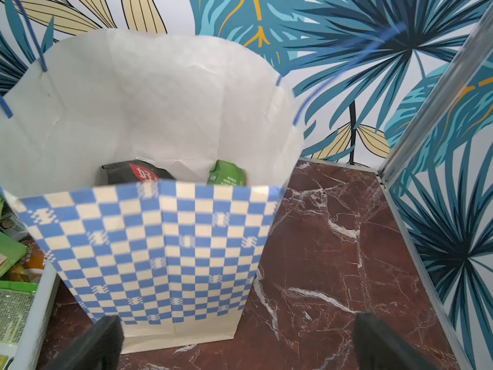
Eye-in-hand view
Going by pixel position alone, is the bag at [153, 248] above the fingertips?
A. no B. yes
B.
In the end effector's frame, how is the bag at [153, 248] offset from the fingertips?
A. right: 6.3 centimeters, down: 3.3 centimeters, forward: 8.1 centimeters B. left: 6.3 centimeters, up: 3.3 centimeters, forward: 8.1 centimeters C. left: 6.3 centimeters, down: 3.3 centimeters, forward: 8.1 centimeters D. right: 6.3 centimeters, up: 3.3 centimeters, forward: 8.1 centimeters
C.
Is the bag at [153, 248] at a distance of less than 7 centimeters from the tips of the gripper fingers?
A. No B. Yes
A.
